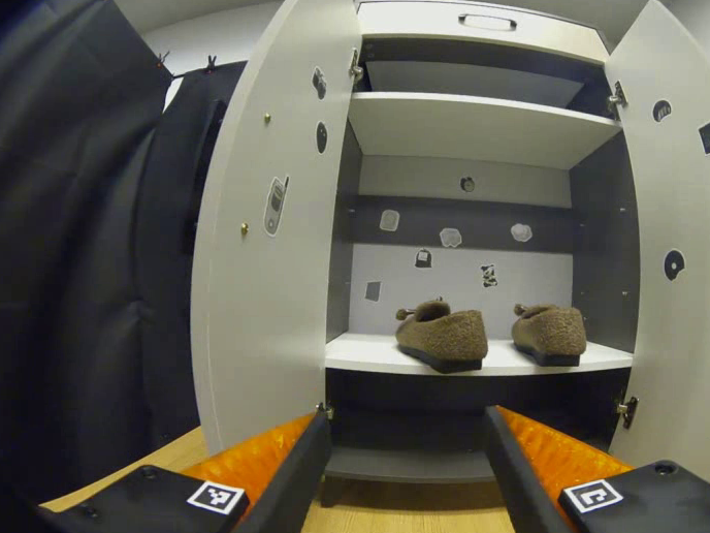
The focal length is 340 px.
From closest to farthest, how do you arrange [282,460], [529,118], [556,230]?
1. [282,460]
2. [529,118]
3. [556,230]

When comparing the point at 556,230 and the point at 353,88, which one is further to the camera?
the point at 556,230

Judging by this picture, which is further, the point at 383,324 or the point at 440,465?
the point at 383,324

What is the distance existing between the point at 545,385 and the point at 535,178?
1.941ft

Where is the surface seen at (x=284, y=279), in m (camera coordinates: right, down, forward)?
(-0.068, 0.014, 0.310)

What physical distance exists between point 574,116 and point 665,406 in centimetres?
56.8

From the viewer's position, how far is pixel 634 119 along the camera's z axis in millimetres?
360

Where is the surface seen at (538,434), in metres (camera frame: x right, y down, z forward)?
(0.069, 0.077, 0.100)

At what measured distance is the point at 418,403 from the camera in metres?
0.744

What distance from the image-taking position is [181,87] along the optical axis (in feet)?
2.971

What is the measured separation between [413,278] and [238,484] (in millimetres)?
694

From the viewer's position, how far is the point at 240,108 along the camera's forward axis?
7.60 inches

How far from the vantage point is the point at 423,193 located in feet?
2.446

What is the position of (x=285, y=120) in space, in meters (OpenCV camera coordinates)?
(-0.068, -0.148, 0.268)

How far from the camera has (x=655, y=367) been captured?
310mm

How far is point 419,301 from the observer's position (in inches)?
29.34

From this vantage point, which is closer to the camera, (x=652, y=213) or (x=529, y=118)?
(x=652, y=213)

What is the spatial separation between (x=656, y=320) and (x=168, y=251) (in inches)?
45.57

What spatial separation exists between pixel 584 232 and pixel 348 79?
1.990 ft

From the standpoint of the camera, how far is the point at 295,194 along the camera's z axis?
0.322 m

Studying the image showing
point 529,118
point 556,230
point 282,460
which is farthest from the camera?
point 556,230

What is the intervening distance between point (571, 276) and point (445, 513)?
0.668 meters

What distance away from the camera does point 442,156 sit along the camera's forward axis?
2.402 feet
